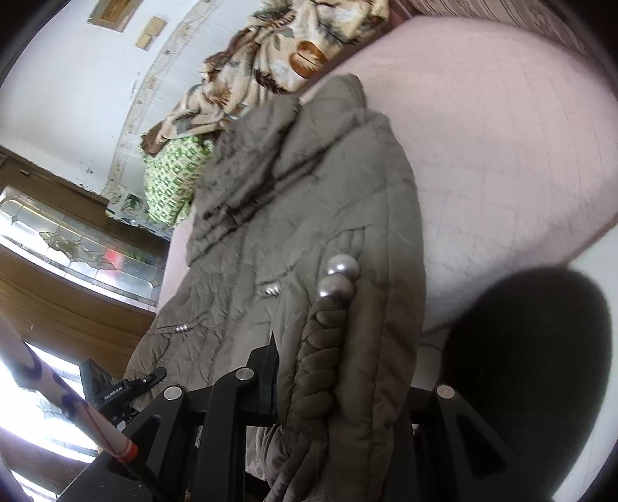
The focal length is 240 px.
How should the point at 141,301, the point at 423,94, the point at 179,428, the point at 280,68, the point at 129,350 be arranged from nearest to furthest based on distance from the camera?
1. the point at 179,428
2. the point at 423,94
3. the point at 280,68
4. the point at 129,350
5. the point at 141,301

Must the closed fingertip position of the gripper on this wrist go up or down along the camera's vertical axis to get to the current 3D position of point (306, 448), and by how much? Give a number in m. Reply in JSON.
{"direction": "down", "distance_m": 0.019}

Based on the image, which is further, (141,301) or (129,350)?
(141,301)

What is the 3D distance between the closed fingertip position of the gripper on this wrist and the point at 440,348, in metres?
0.095

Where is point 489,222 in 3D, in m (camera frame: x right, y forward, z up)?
(0.144, 0.143, 0.035)

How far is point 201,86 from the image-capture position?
2.184 feet

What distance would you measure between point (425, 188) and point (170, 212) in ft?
3.429

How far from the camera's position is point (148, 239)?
1.239 meters

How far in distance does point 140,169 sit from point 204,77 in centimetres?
72.6

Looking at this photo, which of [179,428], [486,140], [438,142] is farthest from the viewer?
[438,142]

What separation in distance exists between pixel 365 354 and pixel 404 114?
31.2cm

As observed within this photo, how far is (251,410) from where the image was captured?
6.6cm

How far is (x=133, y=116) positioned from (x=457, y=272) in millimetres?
1420

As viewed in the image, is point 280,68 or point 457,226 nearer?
point 457,226

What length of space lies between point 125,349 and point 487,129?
155.4cm

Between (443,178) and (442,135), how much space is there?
0.202 ft

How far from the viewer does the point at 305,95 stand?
22.58 inches

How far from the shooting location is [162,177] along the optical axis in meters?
0.797

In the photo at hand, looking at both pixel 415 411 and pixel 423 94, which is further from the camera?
pixel 423 94

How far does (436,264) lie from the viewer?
0.169 metres

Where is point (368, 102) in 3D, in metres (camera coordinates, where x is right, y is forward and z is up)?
(0.106, 0.320, 0.277)

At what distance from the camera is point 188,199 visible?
905 mm

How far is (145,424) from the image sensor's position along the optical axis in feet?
0.152

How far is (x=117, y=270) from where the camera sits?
105.9cm

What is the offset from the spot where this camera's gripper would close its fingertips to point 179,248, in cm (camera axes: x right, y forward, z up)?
(-50.9, 72.4, 11.0)

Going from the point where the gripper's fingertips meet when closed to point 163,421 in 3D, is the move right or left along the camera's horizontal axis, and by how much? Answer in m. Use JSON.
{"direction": "left", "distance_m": 0.042}

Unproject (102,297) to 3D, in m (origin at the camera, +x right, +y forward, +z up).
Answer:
(-1.113, 0.939, -0.171)
